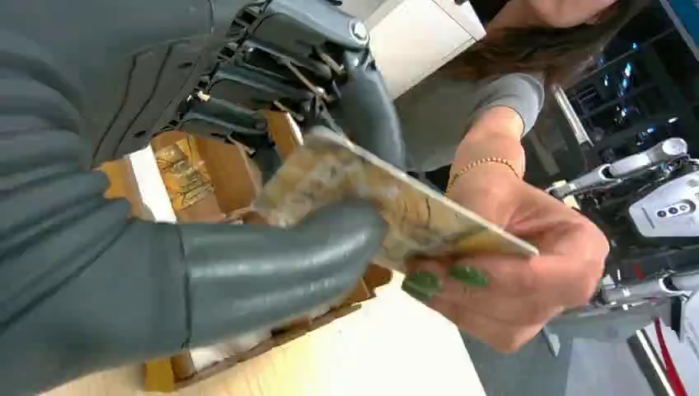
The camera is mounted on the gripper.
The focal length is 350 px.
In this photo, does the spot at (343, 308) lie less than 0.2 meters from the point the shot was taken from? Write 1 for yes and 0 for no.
0
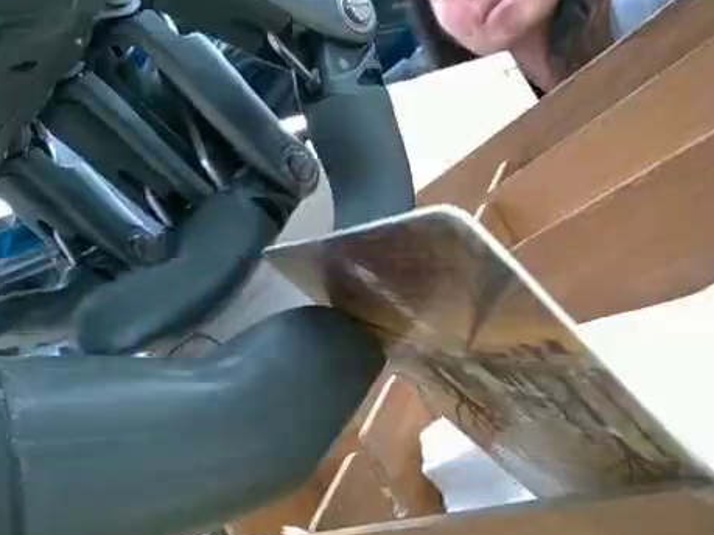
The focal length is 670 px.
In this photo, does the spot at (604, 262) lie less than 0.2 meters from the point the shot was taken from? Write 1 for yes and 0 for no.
1
